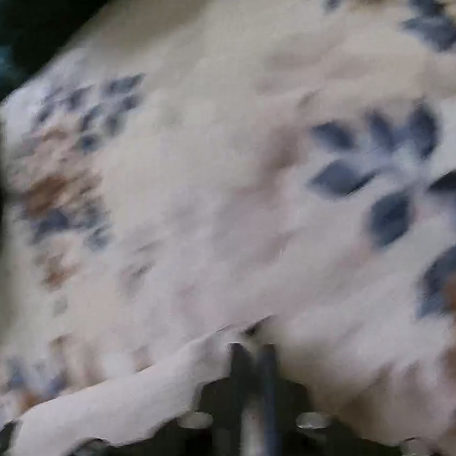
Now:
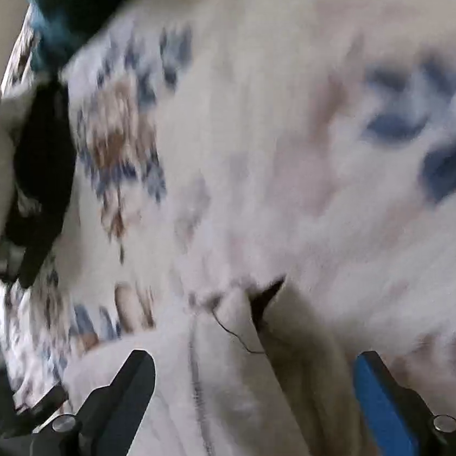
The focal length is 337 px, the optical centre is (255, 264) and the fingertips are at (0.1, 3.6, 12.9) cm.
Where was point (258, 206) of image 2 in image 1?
[208, 256]
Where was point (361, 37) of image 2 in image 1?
[312, 94]
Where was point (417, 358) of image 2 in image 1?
[376, 390]
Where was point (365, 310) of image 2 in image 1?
[323, 350]
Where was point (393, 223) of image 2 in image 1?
[344, 268]
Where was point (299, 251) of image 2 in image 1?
[253, 299]
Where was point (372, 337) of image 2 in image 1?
[332, 375]
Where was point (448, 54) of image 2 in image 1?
[395, 110]
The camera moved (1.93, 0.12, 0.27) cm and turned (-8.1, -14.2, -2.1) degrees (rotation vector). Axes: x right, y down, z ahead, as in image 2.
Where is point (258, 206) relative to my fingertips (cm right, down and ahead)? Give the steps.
Same point in image 1: (208, 256)
Lens distortion: small
Without the rotation = (208, 256) rotated by (8.1, 14.2, 2.1) degrees = (293, 208)
Shift in x = 293 - 258 = 35 px
Pixels from centre = 293 - 255 = 38 px
Depth = (focal length * move right - pixels from centre * move ahead) / shift = (337 * 1.93 - 38 * 0.27) / 35 = (650.41 - 10.26) / 35 = 640.15 / 35 = 18.3 cm
Right of the camera = (x - centre x) * depth / focal length = (258 - 255) * 18.3 / 337 = 0.2 cm
Down from the camera = (y - centre y) * depth / focal length = (206 - 264) * 18.3 / 337 = -3.1 cm
From the fingertips = (right, down, depth) - fingertips = (0.2, -3.1, 18.3) - (0.1, 3.6, 12.9) = (0.1, -6.7, 5.4) cm
Is that point where the fingertips would close? no
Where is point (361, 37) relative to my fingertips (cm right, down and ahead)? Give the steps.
Same point in image 1: (312, 94)
Lens distortion: too large to triangulate
Estimated depth ~ 13.5 cm
Right of the camera ~ 5.4 cm
Down from the camera ~ -11.5 cm
From the fingertips = (right, down, depth) - fingertips = (5.4, -11.5, 13.5) - (0.1, 3.6, 12.9) = (5.3, -15.1, 0.6) cm
Is that point where the fingertips would close? no
